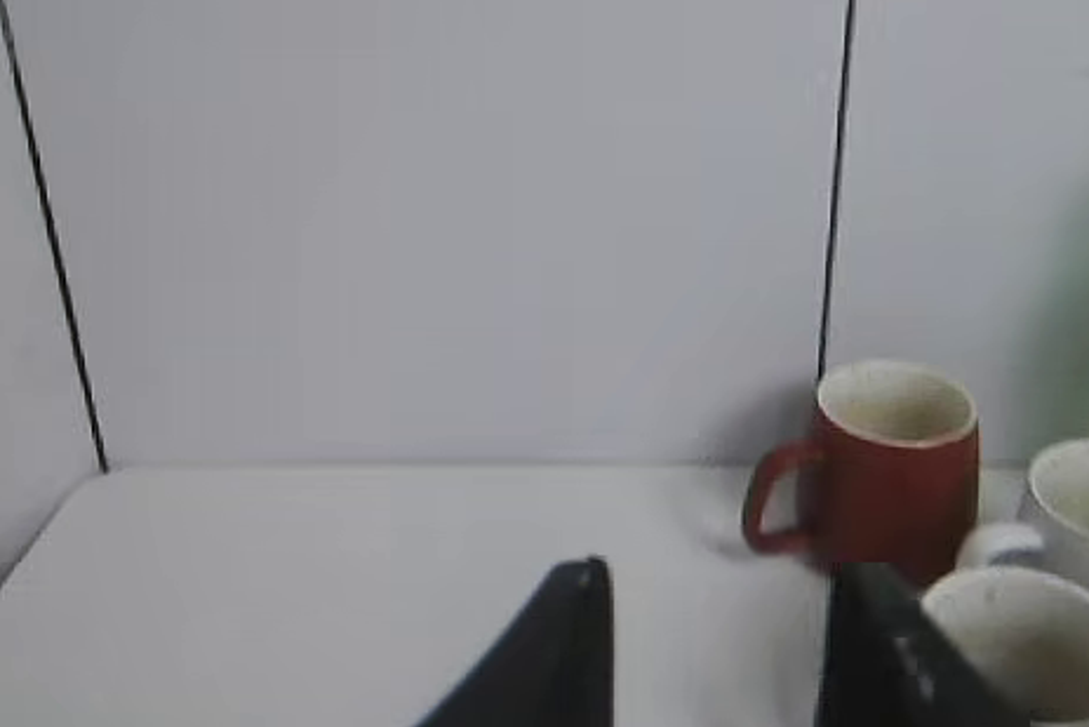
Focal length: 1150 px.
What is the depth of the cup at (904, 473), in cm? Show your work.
Real span ≈ 10.0 cm
Edge pixels: (773, 450), (976, 486)
Apparent span = √((976 - 773)² + (486 - 450)²) = 206 px
Distance = focal length · real span / apparent span = 1150 · 10.0 / 206 = 55.8 cm
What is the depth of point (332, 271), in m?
0.60
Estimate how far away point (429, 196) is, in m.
0.58
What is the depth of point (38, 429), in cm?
58.1
